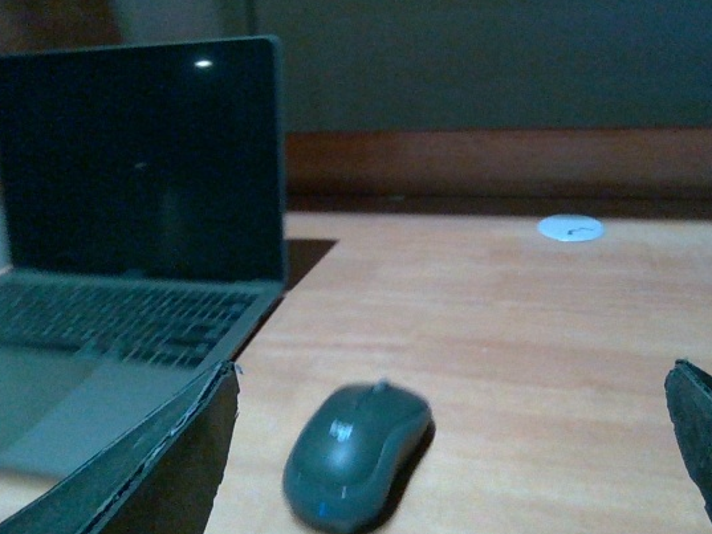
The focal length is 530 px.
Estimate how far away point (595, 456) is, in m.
0.28
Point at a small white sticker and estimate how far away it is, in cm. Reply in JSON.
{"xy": [570, 229], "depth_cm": 54.9}
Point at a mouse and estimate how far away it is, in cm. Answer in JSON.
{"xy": [358, 455], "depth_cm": 24.8}
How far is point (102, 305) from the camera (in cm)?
44.9
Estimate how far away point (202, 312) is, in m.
0.42
